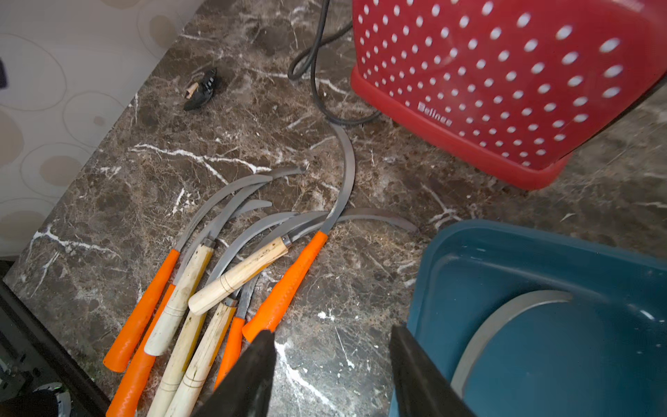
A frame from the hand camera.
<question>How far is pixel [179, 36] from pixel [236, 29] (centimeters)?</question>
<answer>12.9cm</answer>
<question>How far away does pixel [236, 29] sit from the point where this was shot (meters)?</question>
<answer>0.449m</answer>
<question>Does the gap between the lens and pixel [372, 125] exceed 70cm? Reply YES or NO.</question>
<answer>NO</answer>
